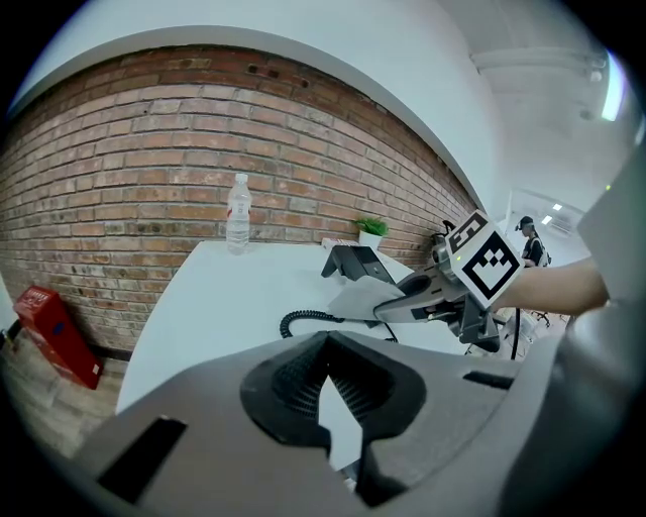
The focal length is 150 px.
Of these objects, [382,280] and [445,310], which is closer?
[445,310]

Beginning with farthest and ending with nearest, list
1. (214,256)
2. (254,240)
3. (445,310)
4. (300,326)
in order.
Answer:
(254,240), (214,256), (300,326), (445,310)

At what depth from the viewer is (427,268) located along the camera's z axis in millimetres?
212

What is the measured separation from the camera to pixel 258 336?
0.651 feet

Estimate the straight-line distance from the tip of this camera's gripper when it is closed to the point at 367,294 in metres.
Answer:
0.121

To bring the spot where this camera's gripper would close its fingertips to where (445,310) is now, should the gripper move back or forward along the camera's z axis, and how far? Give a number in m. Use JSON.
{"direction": "forward", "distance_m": 0.043}

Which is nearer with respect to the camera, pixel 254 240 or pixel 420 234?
pixel 254 240

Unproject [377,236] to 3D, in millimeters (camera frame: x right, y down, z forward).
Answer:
(236, -96, 665)

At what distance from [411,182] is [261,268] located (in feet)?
3.009

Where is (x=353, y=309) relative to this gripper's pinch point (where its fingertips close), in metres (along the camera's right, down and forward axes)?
(0.038, 0.029, 0.124)

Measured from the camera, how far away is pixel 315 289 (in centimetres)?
34.9

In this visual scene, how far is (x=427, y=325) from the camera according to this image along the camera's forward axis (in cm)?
28.6

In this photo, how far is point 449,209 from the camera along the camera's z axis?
3.657ft

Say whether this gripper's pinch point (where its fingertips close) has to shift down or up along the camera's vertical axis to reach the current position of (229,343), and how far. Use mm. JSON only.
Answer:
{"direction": "down", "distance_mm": 64}

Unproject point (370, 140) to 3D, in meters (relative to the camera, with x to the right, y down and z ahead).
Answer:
(0.209, -0.532, 0.577)

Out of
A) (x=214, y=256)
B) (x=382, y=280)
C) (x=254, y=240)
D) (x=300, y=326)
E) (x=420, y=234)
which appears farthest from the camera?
(x=420, y=234)

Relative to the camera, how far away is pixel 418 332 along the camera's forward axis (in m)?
0.264

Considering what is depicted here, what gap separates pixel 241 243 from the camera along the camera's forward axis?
0.414 meters

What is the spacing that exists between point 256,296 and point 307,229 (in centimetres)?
39.9

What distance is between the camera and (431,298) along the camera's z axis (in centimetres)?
15.3

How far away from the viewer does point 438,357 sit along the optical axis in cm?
5.8

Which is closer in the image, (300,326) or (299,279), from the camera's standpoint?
(300,326)

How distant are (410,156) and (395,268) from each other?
65.6cm

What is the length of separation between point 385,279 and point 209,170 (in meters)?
0.609

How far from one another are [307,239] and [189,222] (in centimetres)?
45.4

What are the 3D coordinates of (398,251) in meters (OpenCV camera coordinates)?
(0.495, -0.040, 0.969)

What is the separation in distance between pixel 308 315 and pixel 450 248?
0.229 meters
